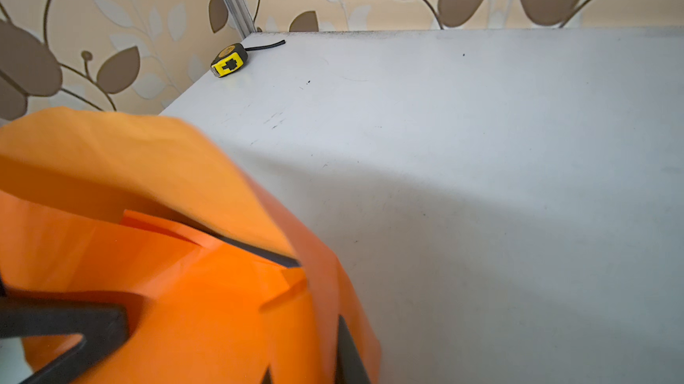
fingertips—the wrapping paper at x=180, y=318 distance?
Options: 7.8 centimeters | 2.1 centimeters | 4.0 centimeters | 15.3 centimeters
7.8 centimeters
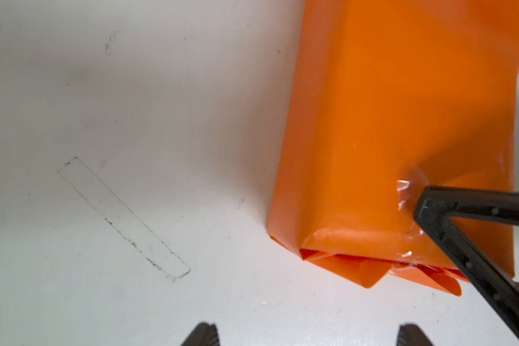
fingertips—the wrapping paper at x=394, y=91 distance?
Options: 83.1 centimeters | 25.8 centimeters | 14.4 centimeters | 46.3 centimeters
14.4 centimeters
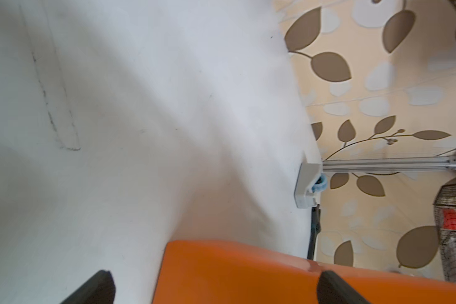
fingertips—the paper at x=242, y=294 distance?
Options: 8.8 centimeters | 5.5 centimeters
5.5 centimeters
